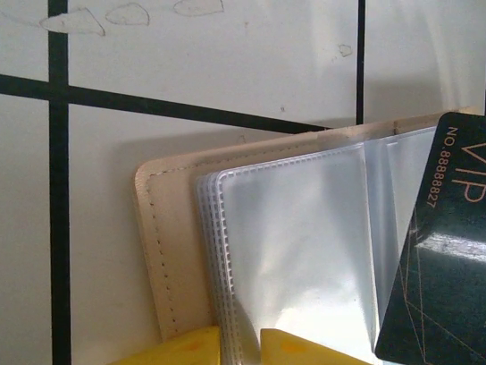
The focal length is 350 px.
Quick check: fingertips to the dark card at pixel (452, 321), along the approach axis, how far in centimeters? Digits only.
2.0

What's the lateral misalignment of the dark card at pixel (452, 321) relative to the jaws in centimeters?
7.1 to the right

